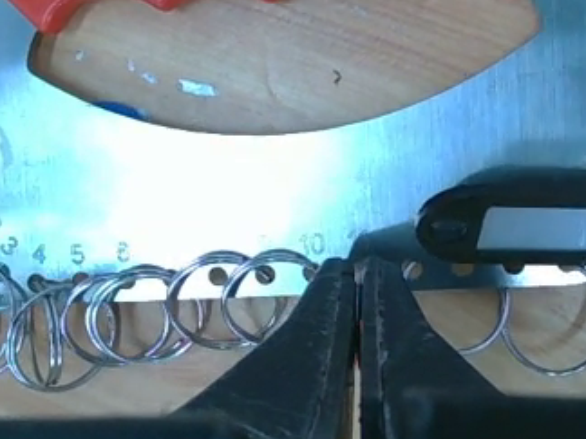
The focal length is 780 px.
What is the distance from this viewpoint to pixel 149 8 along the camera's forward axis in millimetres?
162

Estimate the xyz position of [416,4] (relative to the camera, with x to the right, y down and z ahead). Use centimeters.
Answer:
(2.5, -4.3, 15.0)

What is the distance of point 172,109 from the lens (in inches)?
6.50

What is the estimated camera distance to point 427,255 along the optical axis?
0.502 ft

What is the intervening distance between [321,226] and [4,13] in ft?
0.265

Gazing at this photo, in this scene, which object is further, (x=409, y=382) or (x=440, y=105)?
(x=440, y=105)

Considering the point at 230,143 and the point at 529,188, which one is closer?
the point at 529,188

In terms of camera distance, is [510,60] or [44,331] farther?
[44,331]

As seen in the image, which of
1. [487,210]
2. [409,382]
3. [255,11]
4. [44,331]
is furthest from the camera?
[44,331]

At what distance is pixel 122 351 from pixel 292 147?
0.200 feet

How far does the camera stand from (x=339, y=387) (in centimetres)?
8.8

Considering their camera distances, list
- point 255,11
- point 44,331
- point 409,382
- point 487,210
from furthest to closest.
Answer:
1. point 44,331
2. point 255,11
3. point 487,210
4. point 409,382

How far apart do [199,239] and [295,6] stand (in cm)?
5.2

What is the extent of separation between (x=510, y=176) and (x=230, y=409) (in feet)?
0.290

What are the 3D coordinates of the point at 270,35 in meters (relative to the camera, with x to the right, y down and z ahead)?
(-0.004, -0.038, 0.158)

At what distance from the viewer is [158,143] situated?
16.4cm

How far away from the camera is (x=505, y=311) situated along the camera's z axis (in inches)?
6.12

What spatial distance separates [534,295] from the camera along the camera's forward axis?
0.507 feet

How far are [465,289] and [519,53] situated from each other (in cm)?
4.8

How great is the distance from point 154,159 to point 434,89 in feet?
0.196

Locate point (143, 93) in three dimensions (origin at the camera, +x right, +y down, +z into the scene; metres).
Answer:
(-0.031, -0.027, 0.166)

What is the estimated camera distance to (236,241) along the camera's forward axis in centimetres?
16.3

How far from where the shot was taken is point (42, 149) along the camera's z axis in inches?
6.64
